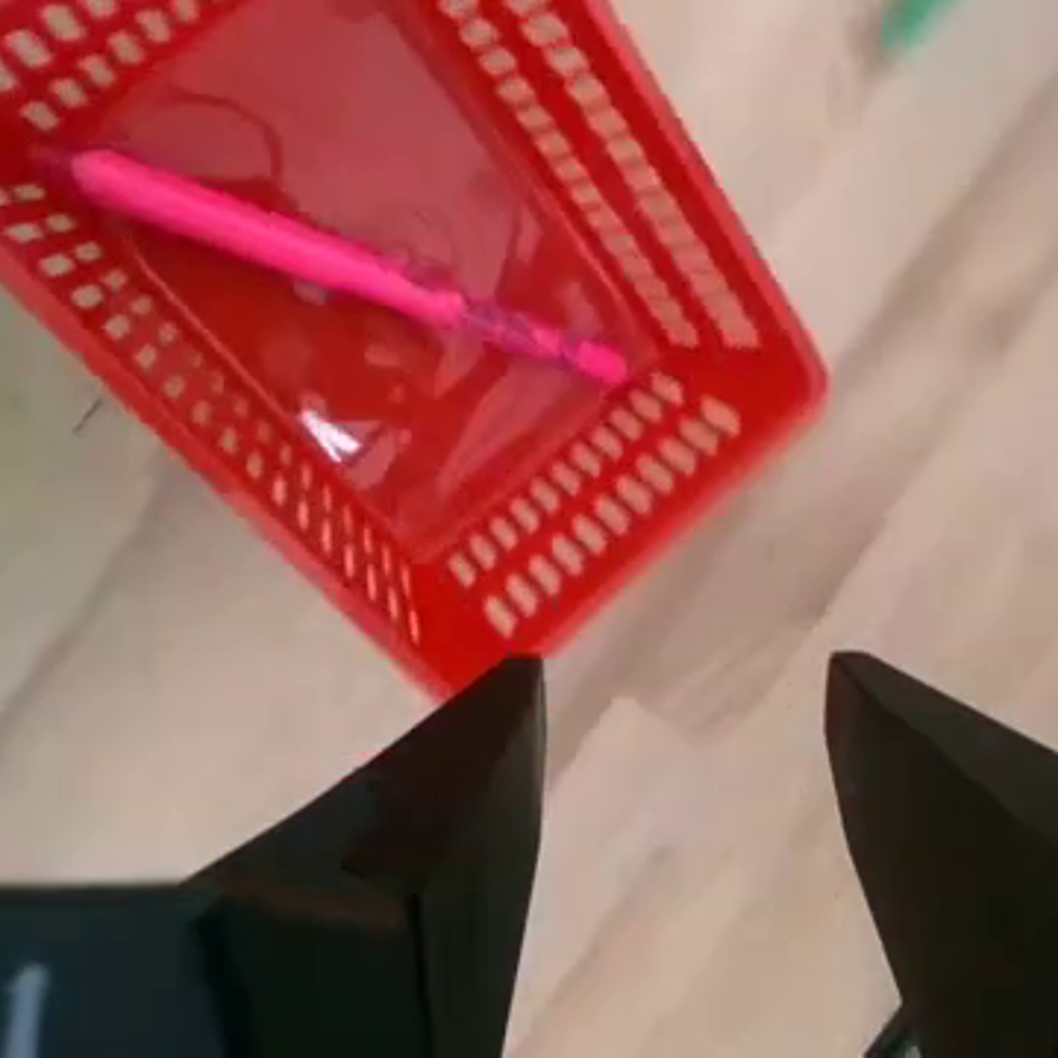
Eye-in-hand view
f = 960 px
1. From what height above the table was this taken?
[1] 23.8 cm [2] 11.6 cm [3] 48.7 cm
1
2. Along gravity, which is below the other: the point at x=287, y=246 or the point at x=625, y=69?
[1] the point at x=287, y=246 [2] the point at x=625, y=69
1
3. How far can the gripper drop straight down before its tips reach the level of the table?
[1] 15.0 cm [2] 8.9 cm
1
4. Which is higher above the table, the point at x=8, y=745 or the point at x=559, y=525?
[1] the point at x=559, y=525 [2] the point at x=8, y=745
1
